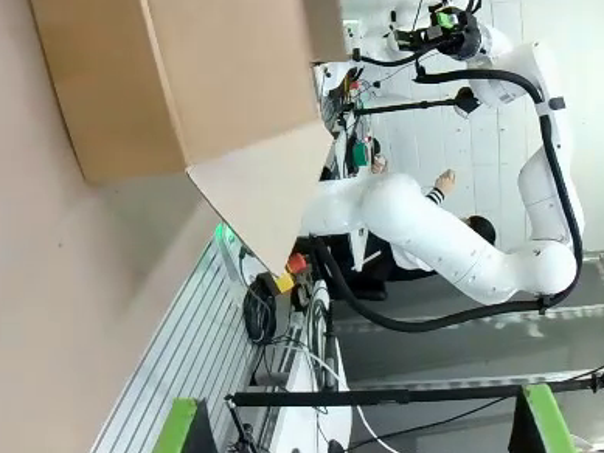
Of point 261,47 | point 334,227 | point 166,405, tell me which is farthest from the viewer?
point 334,227

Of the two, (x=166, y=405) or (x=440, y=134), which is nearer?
(x=166, y=405)

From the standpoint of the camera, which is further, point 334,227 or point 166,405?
point 334,227

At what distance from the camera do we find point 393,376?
11.442 feet

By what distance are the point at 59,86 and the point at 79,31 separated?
0.172ft

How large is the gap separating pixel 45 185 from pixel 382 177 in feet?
2.442

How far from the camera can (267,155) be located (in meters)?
0.576

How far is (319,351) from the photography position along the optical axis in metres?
1.360

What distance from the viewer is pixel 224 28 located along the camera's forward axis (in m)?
0.442

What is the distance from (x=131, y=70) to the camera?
0.408 metres

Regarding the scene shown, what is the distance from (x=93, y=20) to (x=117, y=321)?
27.2cm

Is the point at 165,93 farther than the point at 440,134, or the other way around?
the point at 440,134

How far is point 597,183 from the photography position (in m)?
3.406

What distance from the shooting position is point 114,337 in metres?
0.499

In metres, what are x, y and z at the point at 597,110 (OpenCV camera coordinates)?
(1.852, -0.735, 3.168)

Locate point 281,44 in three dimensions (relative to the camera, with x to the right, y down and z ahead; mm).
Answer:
(-19, -165, 493)

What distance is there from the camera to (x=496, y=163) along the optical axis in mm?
3525

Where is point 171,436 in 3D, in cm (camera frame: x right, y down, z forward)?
(-2.9, 4.7, 11.8)

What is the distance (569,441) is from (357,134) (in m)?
2.570

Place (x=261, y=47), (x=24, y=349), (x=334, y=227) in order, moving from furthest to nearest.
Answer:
(x=334, y=227) → (x=261, y=47) → (x=24, y=349)

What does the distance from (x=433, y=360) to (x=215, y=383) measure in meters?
2.735

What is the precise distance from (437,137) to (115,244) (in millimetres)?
3219

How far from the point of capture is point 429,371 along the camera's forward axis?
342.5cm
